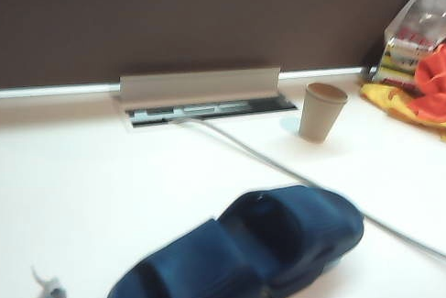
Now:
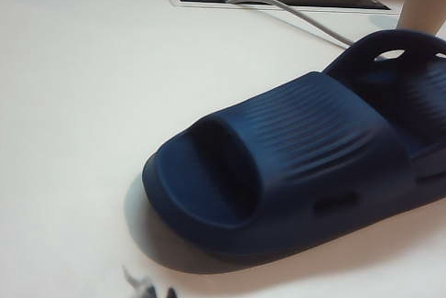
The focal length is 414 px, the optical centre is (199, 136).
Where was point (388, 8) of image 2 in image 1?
[296, 108]
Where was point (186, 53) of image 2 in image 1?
[137, 182]
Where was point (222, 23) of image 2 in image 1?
[164, 146]
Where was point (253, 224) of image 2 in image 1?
out of view
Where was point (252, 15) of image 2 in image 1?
[188, 132]
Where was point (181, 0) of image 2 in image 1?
[134, 126]
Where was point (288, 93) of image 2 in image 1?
[195, 239]
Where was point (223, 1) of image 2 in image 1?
[167, 122]
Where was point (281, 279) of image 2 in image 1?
out of view
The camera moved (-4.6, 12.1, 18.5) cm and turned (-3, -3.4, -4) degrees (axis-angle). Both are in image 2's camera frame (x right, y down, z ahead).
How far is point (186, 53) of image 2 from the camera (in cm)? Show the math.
Match in image 1: (137, 182)
Lens distortion: small
With the camera's turn undone = (137, 182) rotated by (3, 3.4, 4) degrees = (160, 156)
Shift in y = 156 - 53 = 103 px
Pixels from centre = 156 - 136 = 20 px
Depth = (focal length * move down - pixels from centre * move ahead) / shift = (414 * 12.1 - 20 * 18.5) / 103 = (5009.4 - 370) / 103 = 4639.4 / 103 = 45.0 cm
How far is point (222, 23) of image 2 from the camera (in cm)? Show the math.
Match in image 1: (164, 146)
Lens distortion: small
With the camera's turn undone = (164, 146) rotated by (3, 3.4, 4) degrees = (189, 123)
Shift in y = 123 - 23 = 100 px
Pixels from centre = 123 - 136 = -13 px
Depth = (focal length * move down - pixels from centre * move ahead) / shift = (414 * 12.1 - (-13) * 18.5) / 100 = (5009.4 - (-240.5)) / 100 = 5249.9 / 100 = 52.5 cm
